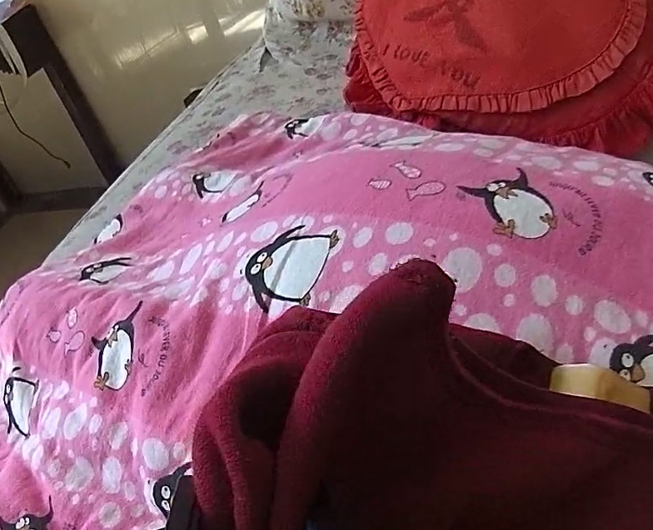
[INFO] closest to lens, the point at x=52, y=96 or the thick wad at x=286, y=422: the thick wad at x=286, y=422
[INFO] estimated depth of the point at x=611, y=132: 43.2 centimetres
[INFO] the point at x=84, y=29 distance from viewpoint: 131.3 centimetres
[INFO] depth to the point at x=619, y=284: 21.6 centimetres
[INFO] nearest to cam (the point at x=32, y=377|the point at x=572, y=60): the point at x=32, y=377
[INFO] camera range to the point at x=326, y=457: 10.3 centimetres
